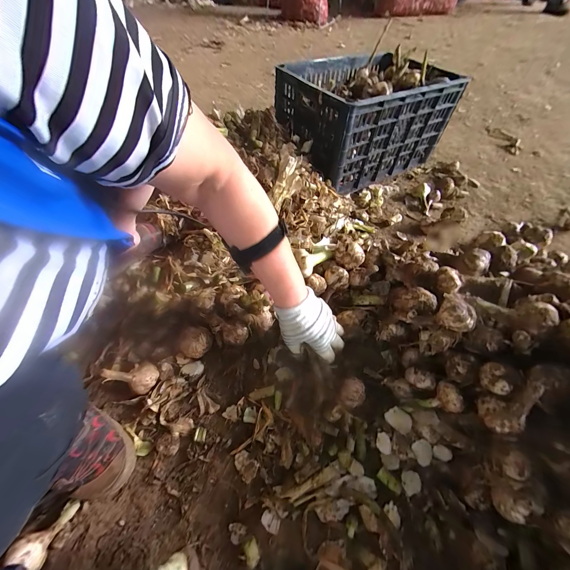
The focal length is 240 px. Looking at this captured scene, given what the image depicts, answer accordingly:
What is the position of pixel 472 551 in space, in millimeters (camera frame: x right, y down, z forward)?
(217, 310, 279)

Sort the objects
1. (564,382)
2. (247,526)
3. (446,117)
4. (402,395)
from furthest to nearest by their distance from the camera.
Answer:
1. (446,117)
2. (402,395)
3. (247,526)
4. (564,382)

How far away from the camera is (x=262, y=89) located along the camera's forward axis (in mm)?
1193

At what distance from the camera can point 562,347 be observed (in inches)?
10.94

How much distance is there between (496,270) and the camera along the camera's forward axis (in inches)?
17.00

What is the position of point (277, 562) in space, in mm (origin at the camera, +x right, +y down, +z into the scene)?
(-10, 335, 291)

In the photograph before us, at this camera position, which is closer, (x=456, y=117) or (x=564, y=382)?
(x=564, y=382)

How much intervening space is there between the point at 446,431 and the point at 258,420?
0.261 metres

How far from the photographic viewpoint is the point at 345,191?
0.689 metres

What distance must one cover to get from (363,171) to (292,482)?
713 millimetres

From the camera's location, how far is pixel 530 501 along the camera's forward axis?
0.251 m

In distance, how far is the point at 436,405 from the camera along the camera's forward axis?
34.5cm

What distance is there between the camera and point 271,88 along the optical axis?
1.179 metres

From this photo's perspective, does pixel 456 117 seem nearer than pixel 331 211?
No

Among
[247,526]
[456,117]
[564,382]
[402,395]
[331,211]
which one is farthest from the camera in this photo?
[456,117]

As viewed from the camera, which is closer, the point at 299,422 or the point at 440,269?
the point at 299,422

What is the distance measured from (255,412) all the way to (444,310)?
1.041 feet

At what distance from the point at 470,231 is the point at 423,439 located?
0.556 meters

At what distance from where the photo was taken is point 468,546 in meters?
0.283

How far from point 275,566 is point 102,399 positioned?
34.2 cm

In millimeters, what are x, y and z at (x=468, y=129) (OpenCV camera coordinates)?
(758, -644, 995)

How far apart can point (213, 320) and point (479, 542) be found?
43.4cm

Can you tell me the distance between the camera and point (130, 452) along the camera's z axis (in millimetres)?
338
